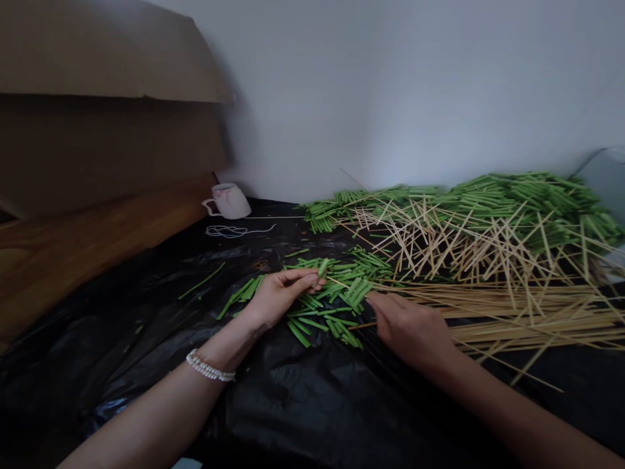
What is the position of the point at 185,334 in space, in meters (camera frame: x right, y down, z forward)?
(-0.189, 0.197, 0.308)

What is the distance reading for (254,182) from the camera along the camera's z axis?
2.132 ft

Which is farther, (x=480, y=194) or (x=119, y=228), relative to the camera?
(x=119, y=228)

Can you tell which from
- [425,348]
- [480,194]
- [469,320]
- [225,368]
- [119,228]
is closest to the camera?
[425,348]

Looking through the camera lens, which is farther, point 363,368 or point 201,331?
point 201,331

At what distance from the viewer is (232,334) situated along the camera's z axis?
0.238 metres

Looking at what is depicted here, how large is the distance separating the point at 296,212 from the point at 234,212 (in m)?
0.180

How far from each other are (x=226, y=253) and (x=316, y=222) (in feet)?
0.793

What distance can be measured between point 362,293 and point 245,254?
0.983ft

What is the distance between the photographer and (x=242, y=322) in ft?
0.810

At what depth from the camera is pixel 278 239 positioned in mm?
519

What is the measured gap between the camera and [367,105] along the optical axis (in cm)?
42.5

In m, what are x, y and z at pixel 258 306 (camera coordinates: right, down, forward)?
(-0.068, 0.122, 0.258)

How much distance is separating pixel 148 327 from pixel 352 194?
1.794ft

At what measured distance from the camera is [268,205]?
26.53 inches

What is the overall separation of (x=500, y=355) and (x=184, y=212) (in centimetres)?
72.0

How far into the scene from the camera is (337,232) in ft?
1.711

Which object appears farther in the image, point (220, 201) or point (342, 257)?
point (220, 201)

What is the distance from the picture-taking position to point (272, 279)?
29.5cm

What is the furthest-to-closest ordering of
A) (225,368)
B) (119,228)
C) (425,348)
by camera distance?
(119,228)
(225,368)
(425,348)

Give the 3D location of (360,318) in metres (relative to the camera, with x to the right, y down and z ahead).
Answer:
(0.073, 0.169, 0.300)

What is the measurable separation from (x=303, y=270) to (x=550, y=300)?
390mm

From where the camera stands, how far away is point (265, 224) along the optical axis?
596 mm
